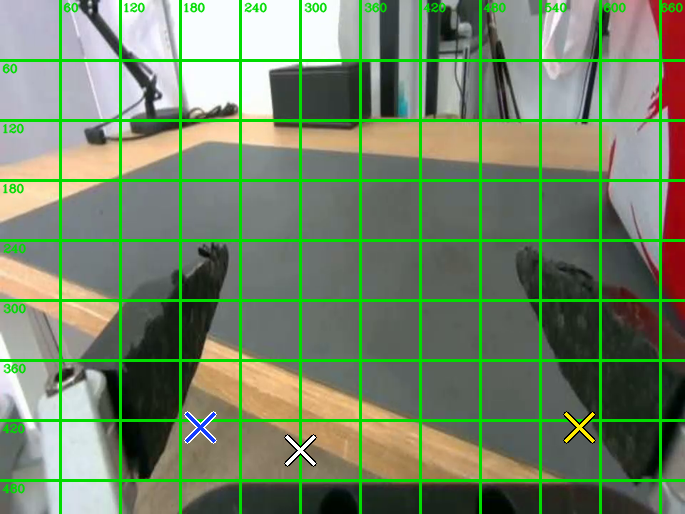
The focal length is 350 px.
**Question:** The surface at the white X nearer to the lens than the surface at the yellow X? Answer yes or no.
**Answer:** No.

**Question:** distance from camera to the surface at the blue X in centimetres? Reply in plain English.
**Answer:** Its depth is about 121.5 centimetres.

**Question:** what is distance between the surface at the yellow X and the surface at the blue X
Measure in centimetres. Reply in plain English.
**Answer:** Just about 126.4 centimetres.

